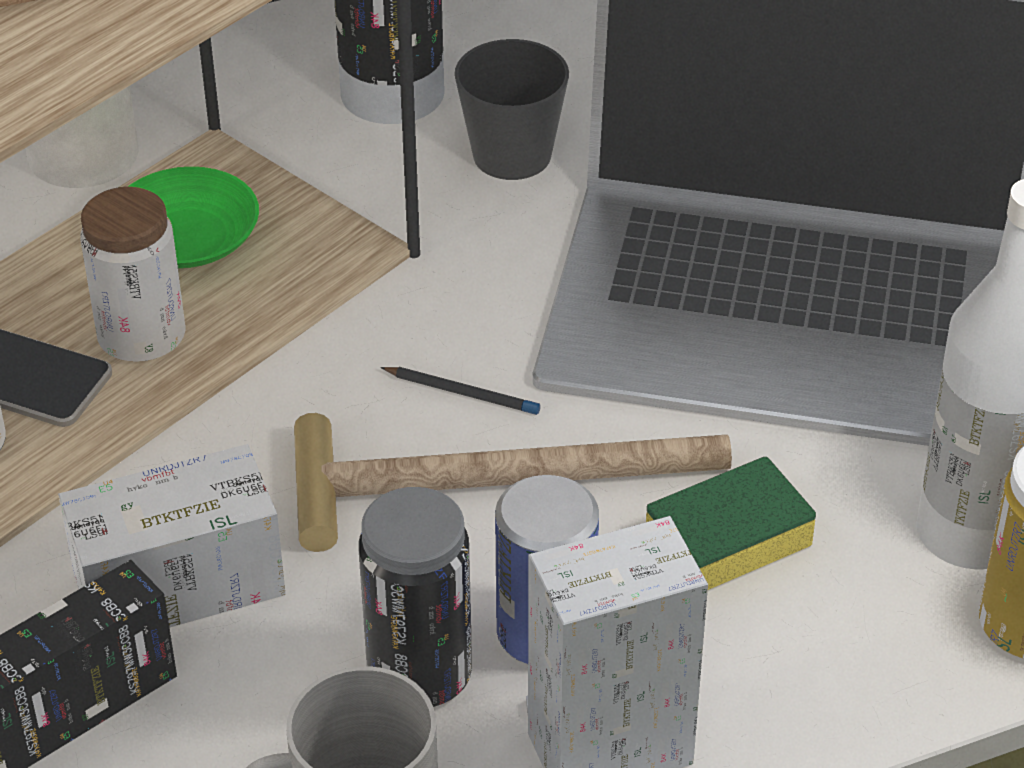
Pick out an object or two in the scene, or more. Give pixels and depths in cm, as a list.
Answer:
- bowl (204, 211): 189.6 cm
- hammer (473, 470): 167.7 cm

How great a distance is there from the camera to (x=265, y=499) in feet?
5.167

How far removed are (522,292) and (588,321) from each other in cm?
6.9

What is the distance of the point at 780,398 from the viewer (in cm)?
174.2

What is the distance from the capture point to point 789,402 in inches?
68.45

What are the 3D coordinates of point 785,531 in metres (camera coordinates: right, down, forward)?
(0.186, 0.100, 1.625)

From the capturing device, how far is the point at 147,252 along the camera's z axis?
1707 mm

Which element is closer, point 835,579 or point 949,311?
point 835,579

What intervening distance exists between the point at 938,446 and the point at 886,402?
150 millimetres

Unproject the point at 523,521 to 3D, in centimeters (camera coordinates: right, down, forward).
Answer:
(0.7, 8.7, 150.6)

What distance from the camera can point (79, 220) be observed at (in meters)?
1.895

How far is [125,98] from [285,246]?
0.604ft

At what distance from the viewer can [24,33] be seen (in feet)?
5.119

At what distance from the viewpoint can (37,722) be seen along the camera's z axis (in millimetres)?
1501

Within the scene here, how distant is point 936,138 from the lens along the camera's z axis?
183.1 cm

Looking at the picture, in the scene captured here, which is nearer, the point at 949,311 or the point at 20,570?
the point at 20,570

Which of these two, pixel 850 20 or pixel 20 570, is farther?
pixel 850 20

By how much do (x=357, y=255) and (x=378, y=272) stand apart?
1.02 inches
